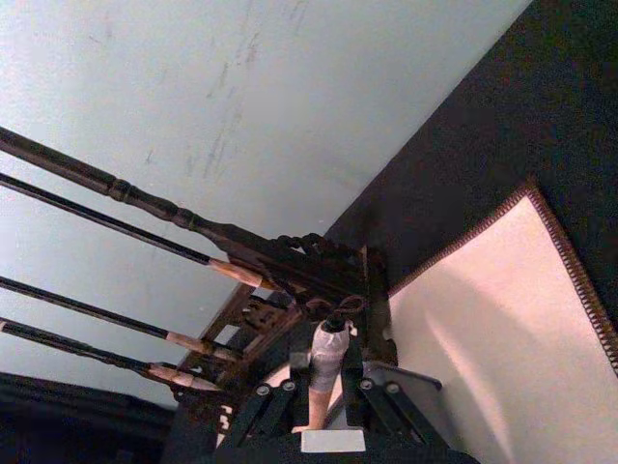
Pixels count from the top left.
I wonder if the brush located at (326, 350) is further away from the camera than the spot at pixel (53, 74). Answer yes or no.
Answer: No.
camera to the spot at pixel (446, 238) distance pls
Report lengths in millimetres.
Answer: About 264 mm.
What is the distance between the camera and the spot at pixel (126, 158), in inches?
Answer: About 16.3 in.
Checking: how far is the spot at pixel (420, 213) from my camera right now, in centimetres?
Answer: About 30.5 cm.
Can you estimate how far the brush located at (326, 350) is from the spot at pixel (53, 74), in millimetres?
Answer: About 368 mm.
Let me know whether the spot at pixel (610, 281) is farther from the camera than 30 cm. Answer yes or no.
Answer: No.
